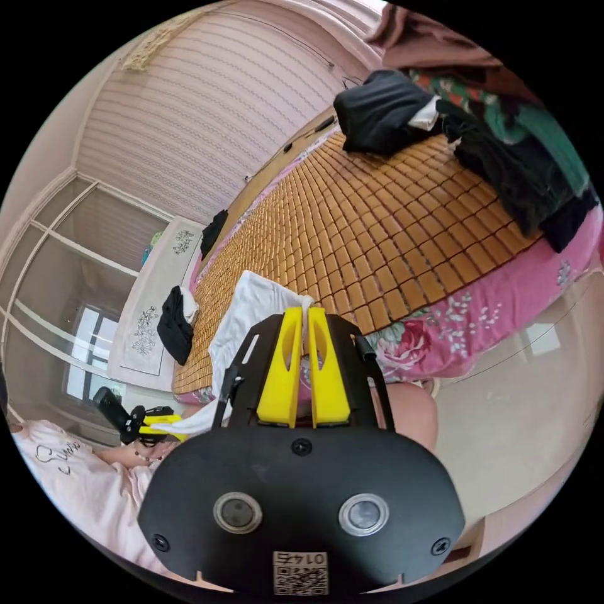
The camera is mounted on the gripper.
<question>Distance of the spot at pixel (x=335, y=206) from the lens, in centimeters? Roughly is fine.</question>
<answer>35 cm</answer>
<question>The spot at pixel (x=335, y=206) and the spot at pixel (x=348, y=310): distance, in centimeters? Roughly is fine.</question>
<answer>25 cm</answer>
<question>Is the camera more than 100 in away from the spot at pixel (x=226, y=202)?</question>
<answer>No</answer>
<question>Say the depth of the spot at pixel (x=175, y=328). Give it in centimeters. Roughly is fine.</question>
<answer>79 cm</answer>
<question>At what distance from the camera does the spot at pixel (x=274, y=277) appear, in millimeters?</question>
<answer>431 mm</answer>
